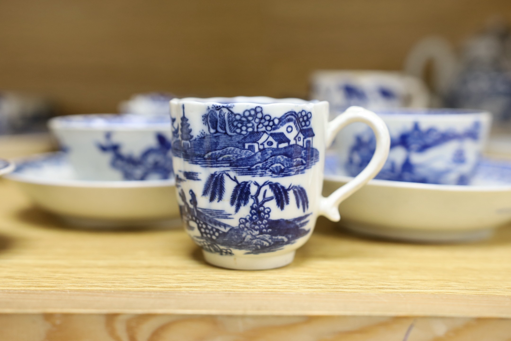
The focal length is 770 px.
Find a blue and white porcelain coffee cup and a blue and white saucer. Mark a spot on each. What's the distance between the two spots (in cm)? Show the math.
Blue and white porcelain coffee cup: at (258, 174), depth ~ 29.5 cm
Blue and white saucer: at (95, 195), depth ~ 35.0 cm
Difference in the image plane ~ 7.4 cm
Depth difference = 35.0 - 29.5 = 5.5 cm
Distance = sqrt(difference in the image plane**2 + depth difference**2) = sqrt(7.4**2 + 5.5**2) = 9.2 cm
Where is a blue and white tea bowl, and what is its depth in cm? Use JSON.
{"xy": [419, 145], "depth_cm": 34.6}
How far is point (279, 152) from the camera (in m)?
0.295
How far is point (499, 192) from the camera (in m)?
0.329
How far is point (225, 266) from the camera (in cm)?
31.2
